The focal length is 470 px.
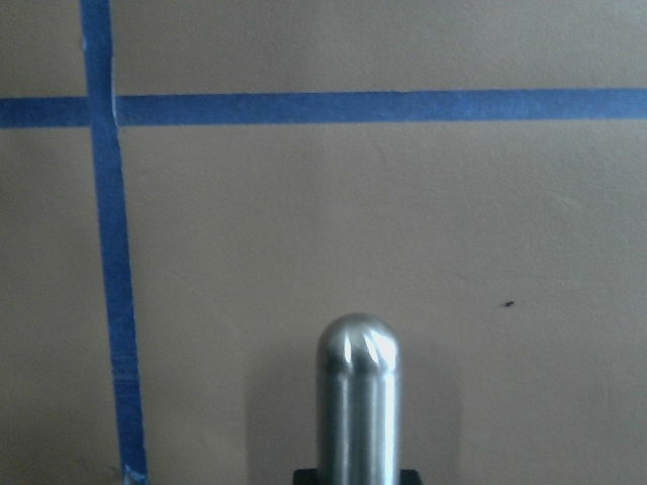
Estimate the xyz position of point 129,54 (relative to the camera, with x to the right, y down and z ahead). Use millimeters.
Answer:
(-63, -62, 153)

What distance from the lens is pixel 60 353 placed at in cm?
16.8

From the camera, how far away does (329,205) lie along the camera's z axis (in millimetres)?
160

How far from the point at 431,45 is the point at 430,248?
6.6 cm

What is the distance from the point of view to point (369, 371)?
162 mm

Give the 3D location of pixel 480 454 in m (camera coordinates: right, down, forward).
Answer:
(0.057, 0.076, 0.172)

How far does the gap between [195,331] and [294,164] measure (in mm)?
69

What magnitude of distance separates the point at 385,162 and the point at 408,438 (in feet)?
0.327

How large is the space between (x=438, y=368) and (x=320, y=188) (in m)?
0.076

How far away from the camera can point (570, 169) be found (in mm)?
157

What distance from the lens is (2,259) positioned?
16.4 cm

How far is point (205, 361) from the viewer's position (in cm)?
16.8

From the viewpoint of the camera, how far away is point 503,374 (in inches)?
6.58

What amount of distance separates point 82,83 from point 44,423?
0.123 meters

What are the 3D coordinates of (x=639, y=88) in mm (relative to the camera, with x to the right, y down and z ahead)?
(103, -51, 153)

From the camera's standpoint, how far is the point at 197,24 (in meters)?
0.151

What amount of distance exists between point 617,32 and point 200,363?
0.585ft

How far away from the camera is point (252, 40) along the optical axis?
152 millimetres
